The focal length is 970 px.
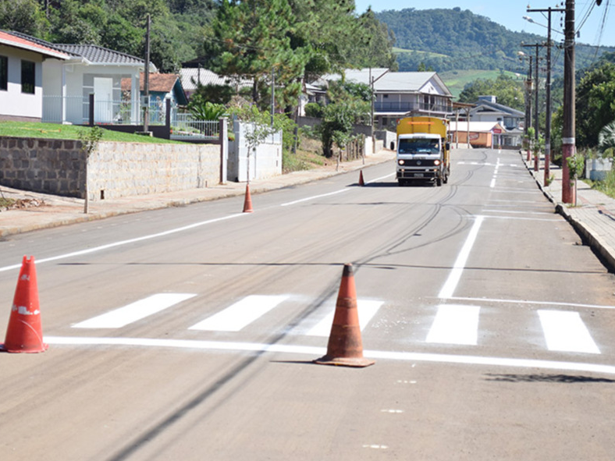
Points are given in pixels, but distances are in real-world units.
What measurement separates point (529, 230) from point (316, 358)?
52.0 feet

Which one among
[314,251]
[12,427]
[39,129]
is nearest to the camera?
[12,427]

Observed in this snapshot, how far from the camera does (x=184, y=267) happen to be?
1488 cm

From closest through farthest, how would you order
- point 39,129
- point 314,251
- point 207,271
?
point 207,271 < point 314,251 < point 39,129

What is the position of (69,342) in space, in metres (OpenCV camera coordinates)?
(-2.24, 1.06, 9.02)

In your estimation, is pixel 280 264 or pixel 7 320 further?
pixel 280 264

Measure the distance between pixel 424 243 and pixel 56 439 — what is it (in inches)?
556

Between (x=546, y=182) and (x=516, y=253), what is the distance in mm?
28676

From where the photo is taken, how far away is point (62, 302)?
1154 cm

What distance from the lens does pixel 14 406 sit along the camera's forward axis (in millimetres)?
6713

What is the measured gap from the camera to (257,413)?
22.1 feet

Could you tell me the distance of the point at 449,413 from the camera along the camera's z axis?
269 inches

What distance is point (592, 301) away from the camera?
12.9m

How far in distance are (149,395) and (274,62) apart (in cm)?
5240

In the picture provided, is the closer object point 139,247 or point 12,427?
point 12,427

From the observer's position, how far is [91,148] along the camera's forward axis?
26.3 metres

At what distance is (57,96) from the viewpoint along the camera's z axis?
4607cm

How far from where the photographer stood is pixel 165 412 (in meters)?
6.66

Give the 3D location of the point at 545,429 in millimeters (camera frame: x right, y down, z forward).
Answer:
(1589, 1332, 6528)

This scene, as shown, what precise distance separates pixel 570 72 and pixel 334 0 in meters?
46.9

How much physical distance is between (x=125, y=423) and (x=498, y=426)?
2.50 meters

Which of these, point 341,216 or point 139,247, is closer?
point 139,247

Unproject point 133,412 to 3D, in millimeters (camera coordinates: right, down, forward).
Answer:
(-1204, 1256, 6632)
